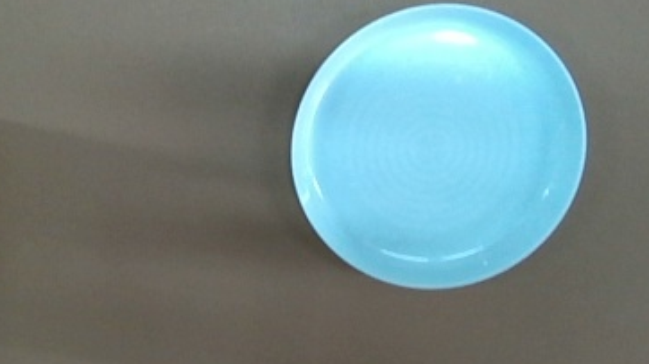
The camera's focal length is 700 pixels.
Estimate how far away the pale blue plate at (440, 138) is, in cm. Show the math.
Physical size ~ 18.3 cm
Edges: (293, 146), (585, 146)
Size in pixels = 585 - 293 = 292 px
Distance = focal length * physical size / size in pixels = 700 * 18.3 / 292 = 43.9 cm
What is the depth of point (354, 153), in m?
0.466
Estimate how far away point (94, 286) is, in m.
0.527
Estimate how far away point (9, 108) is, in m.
0.495
